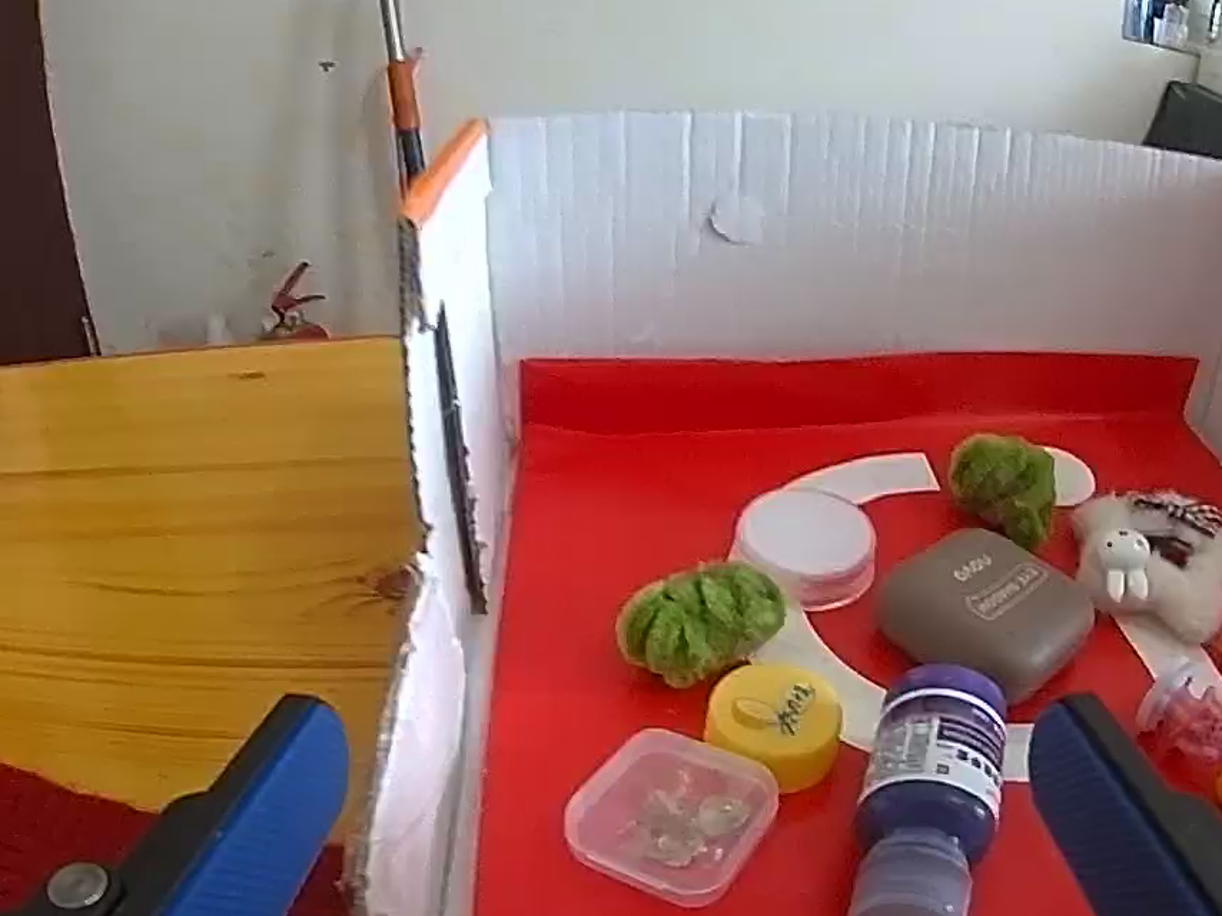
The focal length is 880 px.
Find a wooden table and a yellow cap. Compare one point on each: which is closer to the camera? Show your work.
Wooden table: at (85, 508), depth ≈ 26.0 cm
Yellow cap: at (774, 723), depth ≈ 17.8 cm
Depths: 17.8 < 26.0
Closer to the camera: yellow cap
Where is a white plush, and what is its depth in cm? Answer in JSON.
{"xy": [1165, 564], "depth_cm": 22.0}
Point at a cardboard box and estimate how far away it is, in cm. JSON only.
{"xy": [829, 208], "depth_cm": 26.8}
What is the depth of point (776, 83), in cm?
118.5
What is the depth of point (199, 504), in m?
0.27
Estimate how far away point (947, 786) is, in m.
0.14
